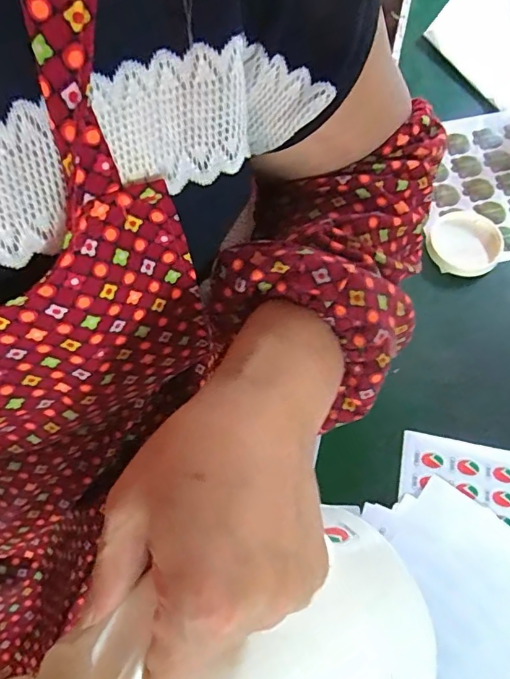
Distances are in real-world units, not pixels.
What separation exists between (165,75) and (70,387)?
147 millimetres

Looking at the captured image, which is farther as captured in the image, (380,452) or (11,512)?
(380,452)

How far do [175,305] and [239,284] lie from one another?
0.036 metres

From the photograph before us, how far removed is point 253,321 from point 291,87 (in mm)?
108

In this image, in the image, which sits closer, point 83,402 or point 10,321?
point 10,321

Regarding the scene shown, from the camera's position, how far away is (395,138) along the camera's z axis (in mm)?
281

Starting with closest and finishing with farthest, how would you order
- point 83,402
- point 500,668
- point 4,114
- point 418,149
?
point 4,114 < point 83,402 < point 418,149 < point 500,668

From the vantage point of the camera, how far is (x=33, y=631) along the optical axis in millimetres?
414

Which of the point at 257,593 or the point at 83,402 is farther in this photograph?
the point at 83,402

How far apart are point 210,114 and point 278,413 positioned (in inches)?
4.88

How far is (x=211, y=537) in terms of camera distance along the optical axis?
171mm

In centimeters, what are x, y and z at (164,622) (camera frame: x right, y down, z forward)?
(-3.1, 9.8, 17.0)

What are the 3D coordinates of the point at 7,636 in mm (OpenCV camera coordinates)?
(-210, 252, 416)

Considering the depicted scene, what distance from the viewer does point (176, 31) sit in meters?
0.180

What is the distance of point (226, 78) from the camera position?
19.1 cm

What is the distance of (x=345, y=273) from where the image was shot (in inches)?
8.73

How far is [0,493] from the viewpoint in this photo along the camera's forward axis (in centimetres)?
33.2

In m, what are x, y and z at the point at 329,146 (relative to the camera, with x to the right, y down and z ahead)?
(0.038, -0.098, 0.254)

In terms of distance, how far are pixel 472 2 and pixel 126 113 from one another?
0.853m

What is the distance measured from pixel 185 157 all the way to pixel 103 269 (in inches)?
2.30

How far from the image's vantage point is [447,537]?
1.425ft

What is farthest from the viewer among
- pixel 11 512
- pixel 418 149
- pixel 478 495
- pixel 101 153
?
pixel 478 495

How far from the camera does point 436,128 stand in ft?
1.028
